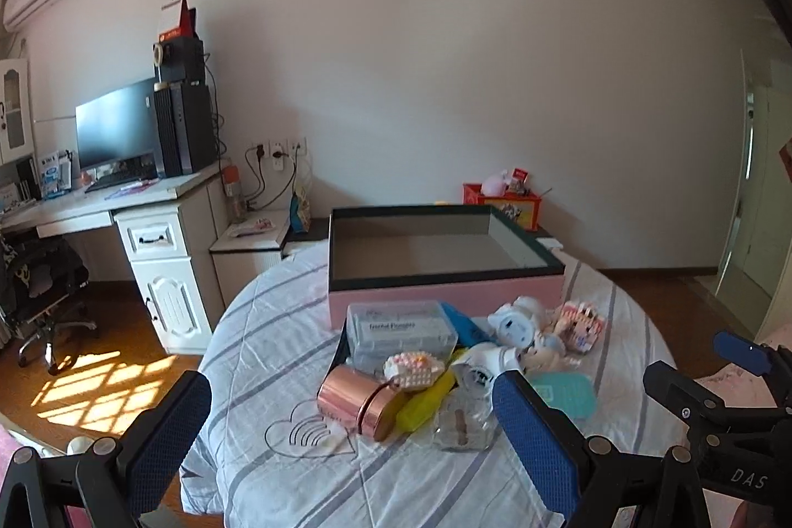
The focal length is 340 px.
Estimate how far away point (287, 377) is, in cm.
29.8
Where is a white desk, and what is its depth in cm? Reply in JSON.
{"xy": [157, 226], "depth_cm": 105.4}
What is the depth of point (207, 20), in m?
1.152
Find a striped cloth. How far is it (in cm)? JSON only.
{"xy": [384, 507], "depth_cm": 18.3}
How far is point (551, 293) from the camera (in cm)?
35.8
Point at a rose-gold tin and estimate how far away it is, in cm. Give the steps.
Position in the image: (356, 402)
Edge pixels: (322, 384), (394, 417)
Size in the image = sqrt((394 - 322)^2 + (417 - 384)^2) = 79 px
Actual size: about 5.8 cm
Depth = focal length * actual size / size in the image = 340 * 5.8 / 79 = 25.0 cm
